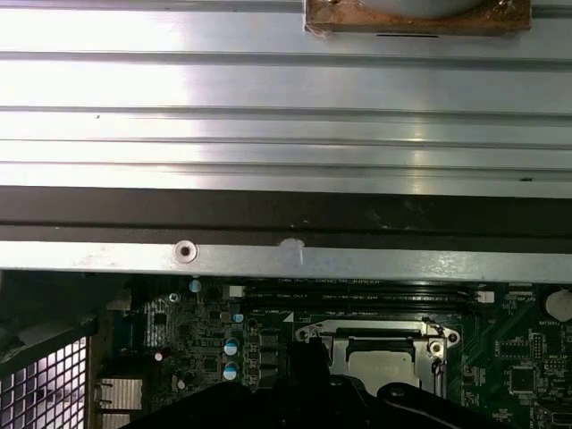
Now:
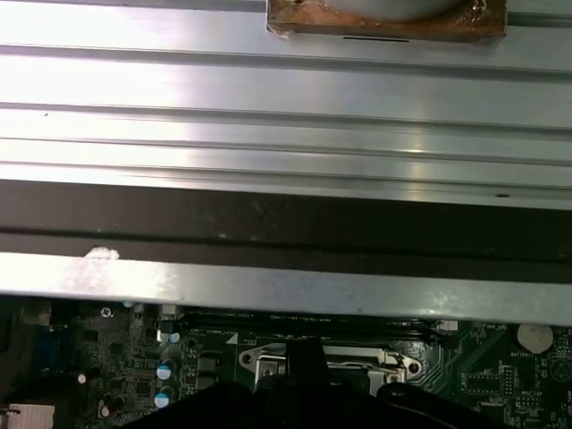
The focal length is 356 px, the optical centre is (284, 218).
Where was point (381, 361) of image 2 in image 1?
[423, 333]
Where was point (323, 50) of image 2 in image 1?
[358, 47]
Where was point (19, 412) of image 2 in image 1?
[111, 385]
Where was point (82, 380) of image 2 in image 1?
[159, 357]
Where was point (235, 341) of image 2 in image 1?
[291, 320]
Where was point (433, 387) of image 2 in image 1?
[469, 355]
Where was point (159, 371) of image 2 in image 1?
[226, 348]
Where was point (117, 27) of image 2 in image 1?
[162, 31]
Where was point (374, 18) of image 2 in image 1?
[407, 16]
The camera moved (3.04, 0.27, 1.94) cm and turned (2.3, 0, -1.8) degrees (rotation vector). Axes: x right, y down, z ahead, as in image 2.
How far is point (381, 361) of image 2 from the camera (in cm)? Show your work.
Match in image 1: (423, 333)
Lens distortion: small
Corrected for the turn = (423, 333) rotated by (-2.3, 0, 1.8) degrees = (421, 353)
Parallax in x = 421 - 381 = 40 px
Pixels from centre = 421 - 284 = 137 px
Depth = (focal length * move right - pixels from centre * move ahead) / parallax = (356 * 3.04 - 137 * 1.94) / 40 = (1082.24 - 265.78) / 40 = 816.46 / 40 = 20.4 cm
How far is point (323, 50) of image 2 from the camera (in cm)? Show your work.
Match in image 1: (358, 47)
Lens distortion: small
Corrected for the turn = (358, 47) rotated by (-2.3, 0, 1.8) degrees = (362, 67)
Parallax in x = 362 - 323 = 39 px
Pixels from centre = 362 - 284 = 78 px
Depth = (focal length * move right - pixels from centre * move ahead) / parallax = (356 * 3.04 - 78 * 1.94) / 39 = (1082.24 - 151.32) / 39 = 930.92 / 39 = 23.9 cm
